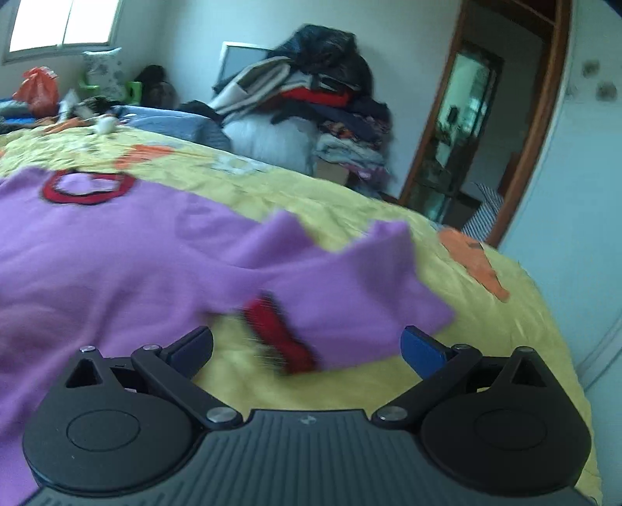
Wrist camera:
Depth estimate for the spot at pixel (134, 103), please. The camera is 187.0 centimeters from the spot at pixel (134, 103).
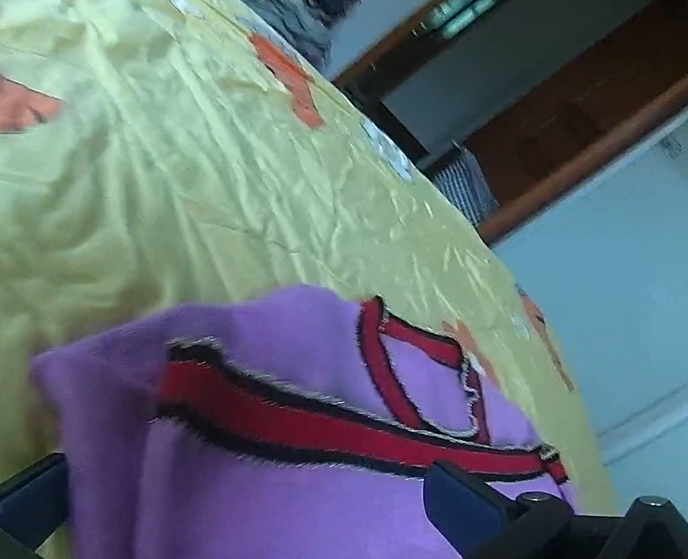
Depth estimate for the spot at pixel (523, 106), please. The camera is 267.5 centimeters from the spot at pixel (523, 106).
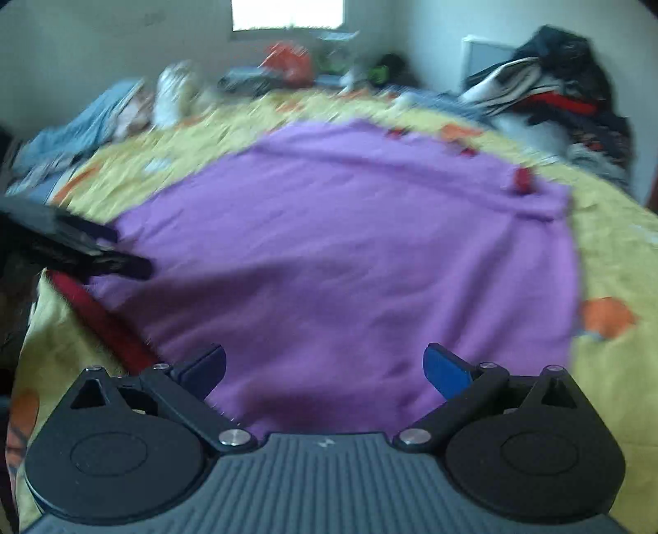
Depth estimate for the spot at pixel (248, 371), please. The camera is 16.1 centimeters from the spot at pixel (248, 371).
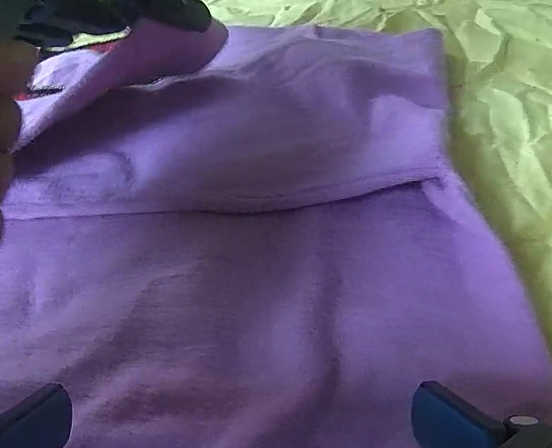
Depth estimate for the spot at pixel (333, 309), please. The camera is 18.2 centimeters from the spot at pixel (333, 309).
